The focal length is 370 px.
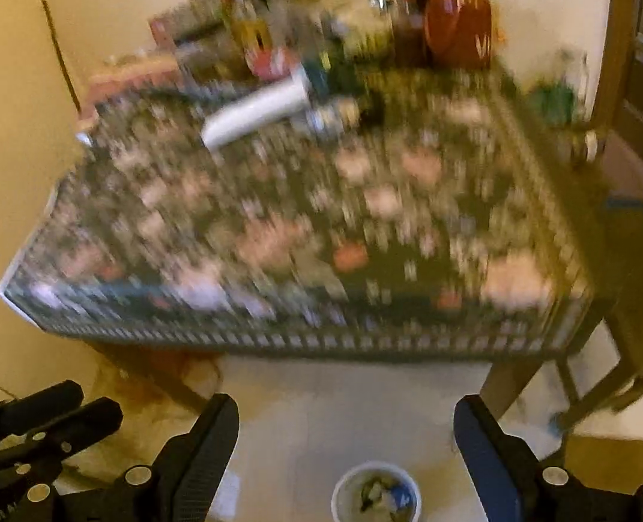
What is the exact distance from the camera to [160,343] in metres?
0.41

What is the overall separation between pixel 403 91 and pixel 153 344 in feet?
1.53

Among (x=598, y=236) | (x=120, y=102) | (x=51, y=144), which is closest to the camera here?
(x=598, y=236)

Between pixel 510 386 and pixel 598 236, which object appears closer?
pixel 598 236

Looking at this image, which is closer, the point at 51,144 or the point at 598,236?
the point at 598,236

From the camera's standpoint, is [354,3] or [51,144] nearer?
[354,3]

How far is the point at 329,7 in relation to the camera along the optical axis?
0.71 m

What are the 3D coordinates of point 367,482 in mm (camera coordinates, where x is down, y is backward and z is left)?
(486, -707, -97)

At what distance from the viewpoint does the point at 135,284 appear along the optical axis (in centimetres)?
33.2

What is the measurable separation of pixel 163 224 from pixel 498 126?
0.40 metres

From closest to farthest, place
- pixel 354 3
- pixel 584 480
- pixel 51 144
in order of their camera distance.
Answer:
1. pixel 584 480
2. pixel 354 3
3. pixel 51 144

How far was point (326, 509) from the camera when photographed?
73.2 cm

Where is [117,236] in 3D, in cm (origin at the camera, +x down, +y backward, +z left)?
(-3.5, -39.3, 24.2)

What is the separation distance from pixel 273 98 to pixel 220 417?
429mm

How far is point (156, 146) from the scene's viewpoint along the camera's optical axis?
52.6cm

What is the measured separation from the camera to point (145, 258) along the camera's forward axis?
35.2 cm

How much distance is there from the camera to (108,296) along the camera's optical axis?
1.116 ft

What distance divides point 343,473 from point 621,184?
163.1cm

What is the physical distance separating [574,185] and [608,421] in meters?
0.83

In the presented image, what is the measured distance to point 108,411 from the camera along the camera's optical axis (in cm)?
14.3

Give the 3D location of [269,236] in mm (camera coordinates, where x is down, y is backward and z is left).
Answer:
(-22, -325, 46)

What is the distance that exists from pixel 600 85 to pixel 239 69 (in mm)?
857

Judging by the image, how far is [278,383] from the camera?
3.184 feet
